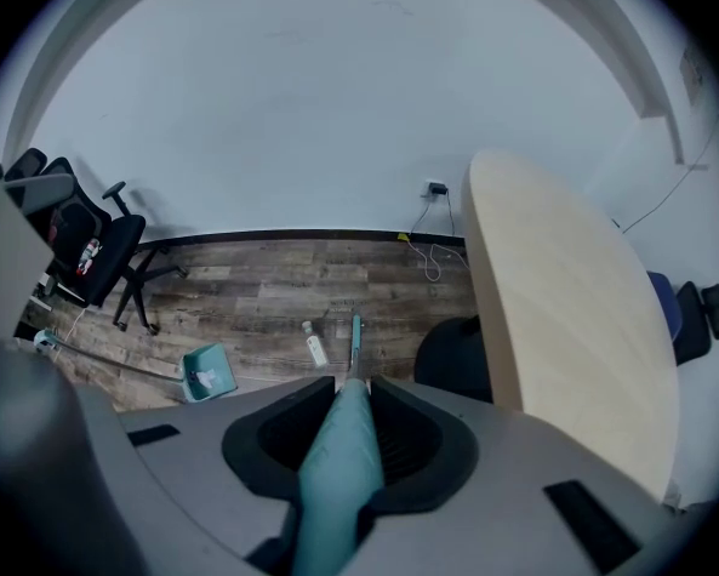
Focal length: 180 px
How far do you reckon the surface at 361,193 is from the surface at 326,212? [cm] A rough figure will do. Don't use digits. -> twenty-two centimetres
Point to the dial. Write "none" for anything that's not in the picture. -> none
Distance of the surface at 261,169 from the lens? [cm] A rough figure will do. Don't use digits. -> sixty-six centimetres
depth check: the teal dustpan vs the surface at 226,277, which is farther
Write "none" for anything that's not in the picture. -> the surface at 226,277
